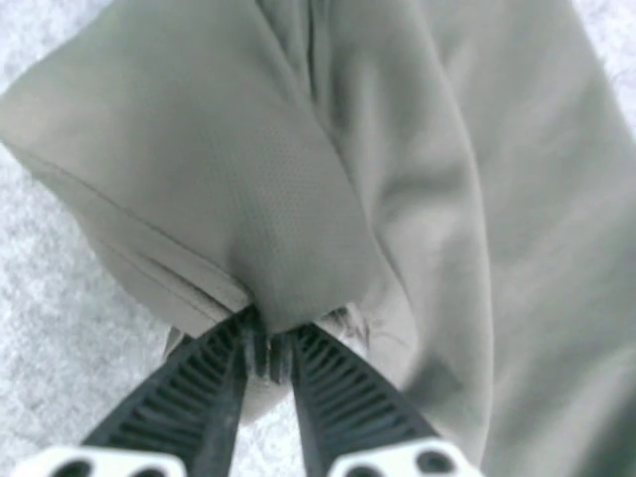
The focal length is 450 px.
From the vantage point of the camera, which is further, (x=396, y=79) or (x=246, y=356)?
(x=396, y=79)

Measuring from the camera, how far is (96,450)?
0.074m

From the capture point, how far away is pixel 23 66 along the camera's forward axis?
15.9cm

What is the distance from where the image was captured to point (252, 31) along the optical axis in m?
0.143

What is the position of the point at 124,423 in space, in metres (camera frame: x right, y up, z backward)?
(-0.034, -0.035, -0.082)

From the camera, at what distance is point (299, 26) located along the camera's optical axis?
152mm

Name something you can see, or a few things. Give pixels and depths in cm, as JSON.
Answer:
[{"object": "olive fabric", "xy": [398, 150], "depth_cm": 15.6}]

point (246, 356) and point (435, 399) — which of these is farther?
point (435, 399)

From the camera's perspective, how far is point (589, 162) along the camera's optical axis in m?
0.163

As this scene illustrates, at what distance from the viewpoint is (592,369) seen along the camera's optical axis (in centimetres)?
16.4

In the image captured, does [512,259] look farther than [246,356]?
Yes

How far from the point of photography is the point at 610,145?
0.162 m

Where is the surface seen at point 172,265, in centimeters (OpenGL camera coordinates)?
(-4.3, -1.0, -14.0)

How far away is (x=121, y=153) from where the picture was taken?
0.137 meters

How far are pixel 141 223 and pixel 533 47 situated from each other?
0.145 m

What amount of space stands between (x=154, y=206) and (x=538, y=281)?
136 mm

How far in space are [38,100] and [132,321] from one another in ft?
0.260

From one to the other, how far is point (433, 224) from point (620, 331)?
0.081m
